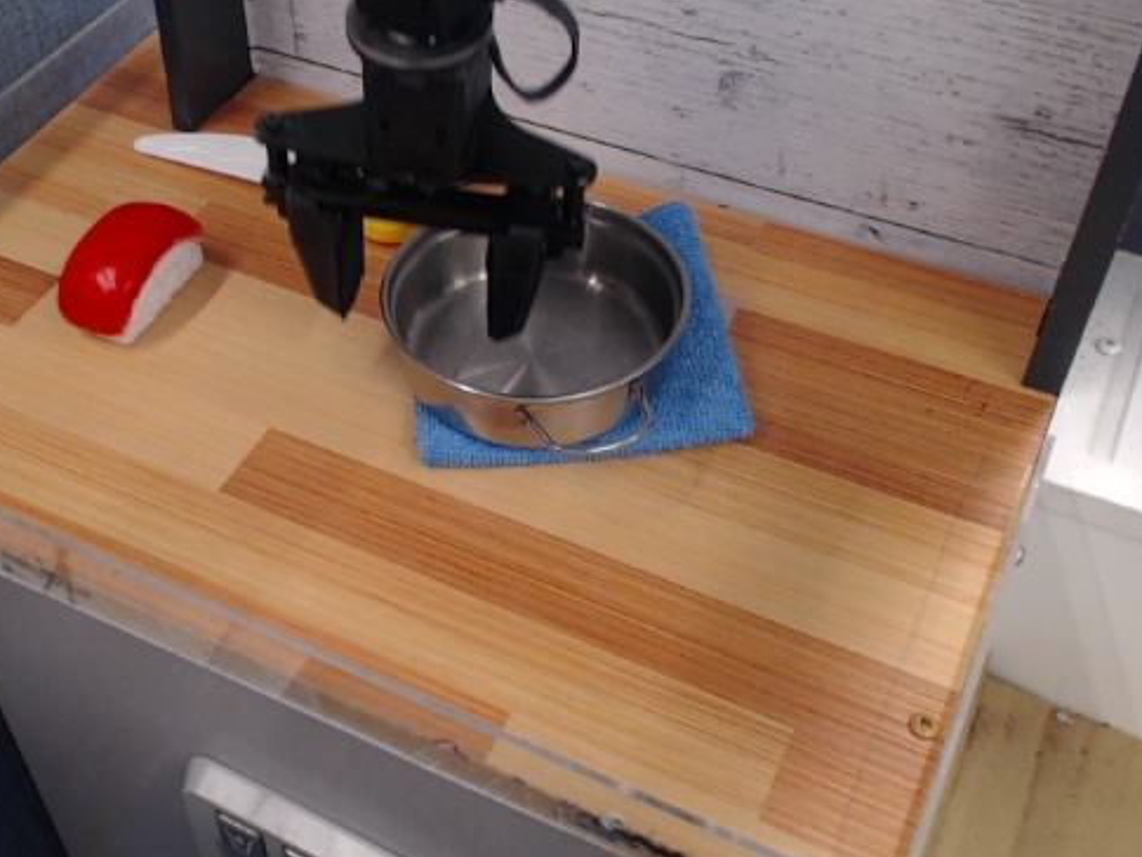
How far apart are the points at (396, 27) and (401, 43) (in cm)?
0.4
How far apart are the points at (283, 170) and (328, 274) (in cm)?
3.6
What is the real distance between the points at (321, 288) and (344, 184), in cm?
3.8
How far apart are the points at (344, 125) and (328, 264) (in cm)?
4.6
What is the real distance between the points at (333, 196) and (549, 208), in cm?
6.6
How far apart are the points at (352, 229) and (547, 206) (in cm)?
7.2
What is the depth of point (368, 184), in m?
0.438
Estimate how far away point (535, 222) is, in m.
0.422
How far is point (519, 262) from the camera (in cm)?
42.9
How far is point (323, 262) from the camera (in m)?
0.449
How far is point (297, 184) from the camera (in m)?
0.432
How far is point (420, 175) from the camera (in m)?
0.414
